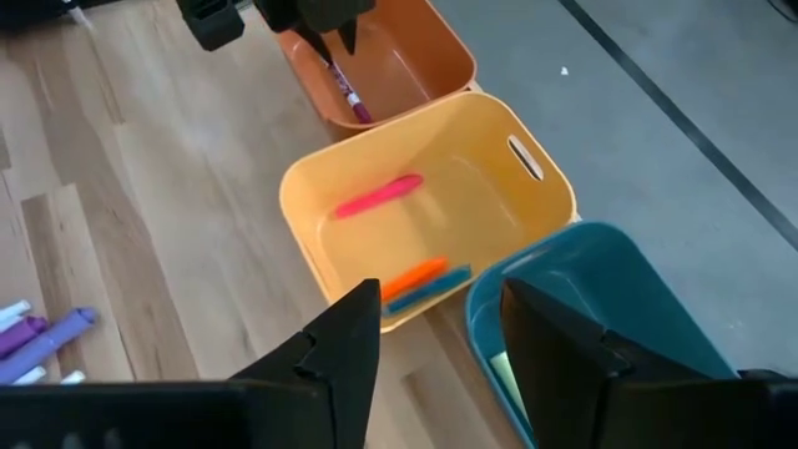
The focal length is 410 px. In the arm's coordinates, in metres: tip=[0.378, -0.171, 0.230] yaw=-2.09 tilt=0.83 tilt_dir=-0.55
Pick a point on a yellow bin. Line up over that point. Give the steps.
Yellow bin: at (312, 213)
Spot straight below the gripper: (407, 384)
Gap right in the image ≈ -0.084 m
Gap up in the image ≈ 0.134 m
Image right, in the arm's axes = (cos(yaw), sin(yaw)) = (cos(-2.09), sin(-2.09)) = (-0.496, -0.868)
Image up, in the arm's axes = (-sin(yaw), cos(yaw)) = (0.868, -0.496)
Move = gap right × image right + gap up × image up = -0.084 × (-0.496, -0.868) + 0.134 × (0.868, -0.496) = (0.158, 0.006) m
Goal = tip + move = (0.378, -0.171) + (0.158, 0.006) = (0.536, -0.165) m
Length of the move = √(0.158² + 0.006²) = 0.158 m
Lined up before moving (within 0.02 m)? 0.158 ≥ 0.02, so no
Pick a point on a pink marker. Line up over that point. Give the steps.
Pink marker: at (378, 197)
Spot straight below the gripper: (407, 384)
Gap right in the image ≈ -0.028 m
Gap up in the image ≈ 0.159 m
Image right, in the arm's axes = (cos(yaw), sin(yaw)) = (cos(-2.09), sin(-2.09)) = (-0.496, -0.868)
Image up, in the arm's axes = (-sin(yaw), cos(yaw)) = (0.868, -0.496)
Move = gap right × image right + gap up × image up = -0.028 × (-0.496, -0.868) + 0.159 × (0.868, -0.496) = (0.152, -0.055) m
Goal = tip + move = (0.378, -0.171) + (0.152, -0.055) = (0.530, -0.226) m
Length of the move = √(0.152² + (-0.055)²) = 0.162 m
Lined up before moving (within 0.02 m)? 0.162 ≥ 0.02, so no
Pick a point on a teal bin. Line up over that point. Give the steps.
Teal bin: at (586, 287)
Spot straight below the gripper: (407, 384)
Gap right in the image ≈ 0.156 m
Gap up in the image ≈ 0.079 m
Image right, in the arm's axes = (cos(yaw), sin(yaw)) = (cos(-2.09), sin(-2.09)) = (-0.496, -0.868)
Image up, in the arm's axes = (-sin(yaw), cos(yaw)) = (0.868, -0.496)
Move = gap right × image right + gap up × image up = 0.156 × (-0.496, -0.868) + 0.079 × (0.868, -0.496) = (-0.009, -0.175) m
Goal = tip + move = (0.378, -0.171) + (-0.009, -0.175) = (0.369, -0.346) m
Length of the move = √((-0.009)² + (-0.175)²) = 0.175 m
Lined up before moving (within 0.02 m)? 0.175 ≥ 0.02, so no
